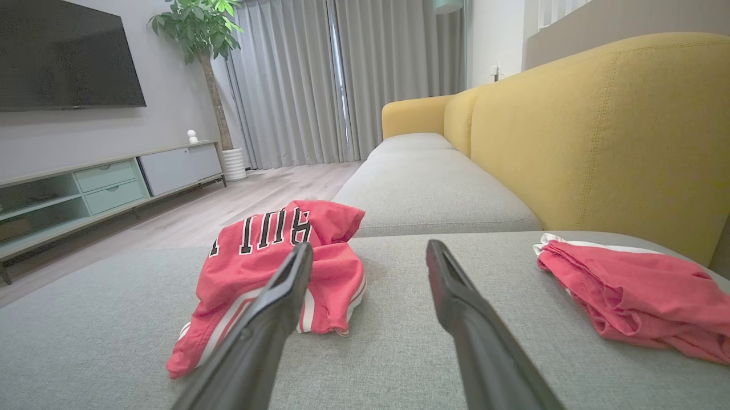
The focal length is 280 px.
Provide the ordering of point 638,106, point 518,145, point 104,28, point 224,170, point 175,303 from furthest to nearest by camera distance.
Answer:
point 224,170, point 104,28, point 518,145, point 638,106, point 175,303

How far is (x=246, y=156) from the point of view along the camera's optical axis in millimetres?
3988

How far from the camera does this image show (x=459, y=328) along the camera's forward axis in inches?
3.04

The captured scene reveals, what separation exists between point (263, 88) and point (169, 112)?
128.3 centimetres

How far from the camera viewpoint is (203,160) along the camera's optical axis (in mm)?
2691

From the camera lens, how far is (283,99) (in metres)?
3.638

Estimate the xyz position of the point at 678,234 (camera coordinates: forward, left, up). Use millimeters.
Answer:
(510, -601, -14)

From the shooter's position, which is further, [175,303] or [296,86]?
[296,86]

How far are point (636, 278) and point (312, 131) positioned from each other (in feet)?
12.604

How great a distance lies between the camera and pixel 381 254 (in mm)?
414

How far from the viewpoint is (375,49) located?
325.9cm

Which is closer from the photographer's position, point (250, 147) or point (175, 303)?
point (175, 303)

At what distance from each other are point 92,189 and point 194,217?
609mm

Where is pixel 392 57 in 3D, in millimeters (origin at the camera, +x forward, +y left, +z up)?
(3264, -312, 1992)

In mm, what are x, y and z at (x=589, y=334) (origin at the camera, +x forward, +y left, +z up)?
(241, -198, -95)

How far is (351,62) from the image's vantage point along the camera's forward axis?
3.349 metres

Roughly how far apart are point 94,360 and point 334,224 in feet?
0.937

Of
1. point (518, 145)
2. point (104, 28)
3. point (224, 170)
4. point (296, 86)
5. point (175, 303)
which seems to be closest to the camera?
point (175, 303)

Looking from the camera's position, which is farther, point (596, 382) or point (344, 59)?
point (344, 59)

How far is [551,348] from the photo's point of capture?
0.763 feet

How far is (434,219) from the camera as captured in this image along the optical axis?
0.635 metres

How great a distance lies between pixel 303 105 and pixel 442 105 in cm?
191.3

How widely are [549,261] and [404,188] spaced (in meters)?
0.522
